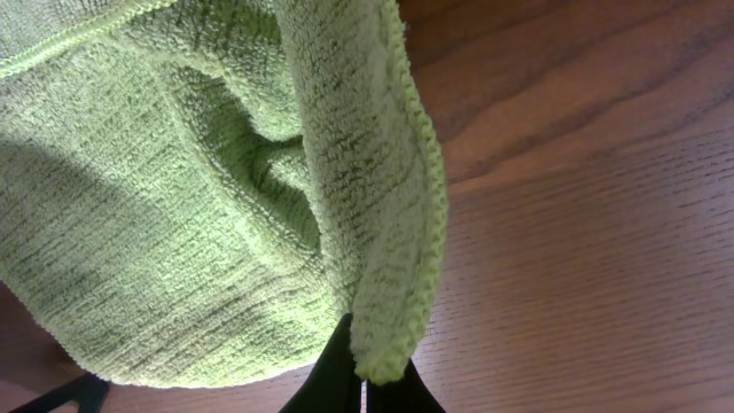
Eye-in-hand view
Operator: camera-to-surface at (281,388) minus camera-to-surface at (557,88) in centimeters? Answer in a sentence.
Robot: The depth offset of the surface at (281,388) relative to the surface at (557,88) is 7.1cm.
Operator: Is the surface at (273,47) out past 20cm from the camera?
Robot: No
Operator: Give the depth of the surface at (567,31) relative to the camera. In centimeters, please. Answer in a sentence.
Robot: The surface at (567,31) appears at a camera distance of 13.8cm.
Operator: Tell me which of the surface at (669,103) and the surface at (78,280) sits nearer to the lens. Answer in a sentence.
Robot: Between the surface at (669,103) and the surface at (78,280), the lens is nearest to the surface at (669,103).
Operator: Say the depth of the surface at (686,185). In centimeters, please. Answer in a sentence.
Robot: The estimated depth of the surface at (686,185) from the camera is 16.1cm.
